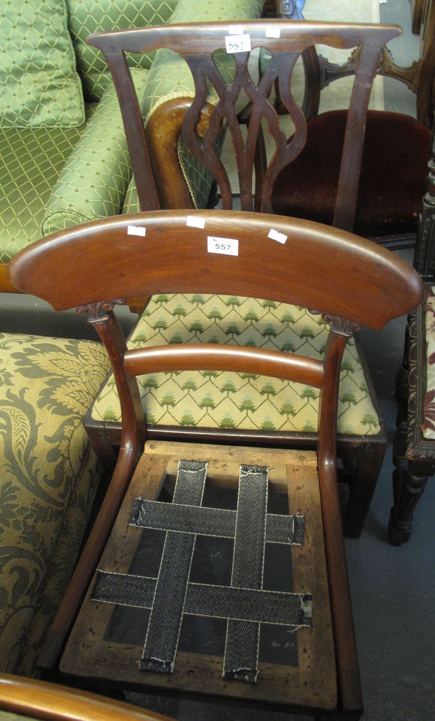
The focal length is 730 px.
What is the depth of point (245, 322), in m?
1.195
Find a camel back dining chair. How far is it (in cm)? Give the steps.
Pixel: (237, 313)
Opposite edges: (223, 24), (349, 533)
Size in the image = sqrt((349 - 223)^2 + (533 - 24)^2) = 524 px
Real size: about 81.4 cm
Distance = focal length * real size / size in the image = 730 * 81.4 / 524 = 113.4 cm
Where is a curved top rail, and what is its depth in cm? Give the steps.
Pixel: (197, 268)
Opposite edges: (18, 254), (419, 277)
Size in the image = sqrt((419 - 18)^2 + (277 - 254)^2) = 402 px
Real size: about 49.1 cm
Distance = focal length * real size / size in the image = 730 * 49.1 / 402 = 89.2 cm
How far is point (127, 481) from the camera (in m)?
1.096
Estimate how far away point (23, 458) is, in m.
1.176
